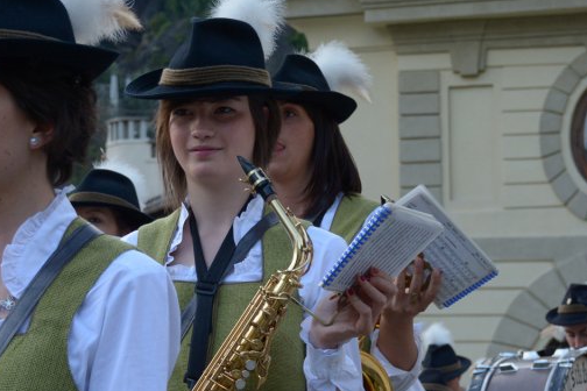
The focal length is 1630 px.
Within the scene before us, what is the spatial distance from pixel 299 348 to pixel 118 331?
1.38 meters

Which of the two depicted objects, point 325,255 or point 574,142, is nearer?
point 325,255

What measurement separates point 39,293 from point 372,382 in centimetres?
199

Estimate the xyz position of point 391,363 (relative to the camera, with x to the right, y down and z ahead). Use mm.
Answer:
(317, 542, 5270)

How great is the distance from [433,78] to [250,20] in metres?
16.7

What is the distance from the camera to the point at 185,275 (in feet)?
15.1

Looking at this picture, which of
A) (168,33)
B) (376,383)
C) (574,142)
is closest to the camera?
(376,383)

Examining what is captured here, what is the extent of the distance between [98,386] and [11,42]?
720 millimetres

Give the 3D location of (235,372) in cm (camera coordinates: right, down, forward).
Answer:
(-15, 47, 433)

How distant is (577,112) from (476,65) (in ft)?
4.77

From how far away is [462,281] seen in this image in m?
5.17

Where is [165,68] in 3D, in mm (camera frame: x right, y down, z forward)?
(-383, -383, 4895)

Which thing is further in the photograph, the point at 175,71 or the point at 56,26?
the point at 175,71

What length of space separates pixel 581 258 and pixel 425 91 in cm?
300

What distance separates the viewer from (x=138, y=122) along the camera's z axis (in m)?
31.3

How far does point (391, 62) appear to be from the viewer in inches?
869

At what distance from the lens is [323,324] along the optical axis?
426cm

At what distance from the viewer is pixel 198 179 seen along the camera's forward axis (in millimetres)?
4699

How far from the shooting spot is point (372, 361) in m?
5.05

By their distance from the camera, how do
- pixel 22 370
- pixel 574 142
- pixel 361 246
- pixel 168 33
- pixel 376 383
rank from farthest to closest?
pixel 168 33, pixel 574 142, pixel 376 383, pixel 361 246, pixel 22 370

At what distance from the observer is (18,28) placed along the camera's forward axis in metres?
3.34

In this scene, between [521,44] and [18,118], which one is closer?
[18,118]

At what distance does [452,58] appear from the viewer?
21.7 metres
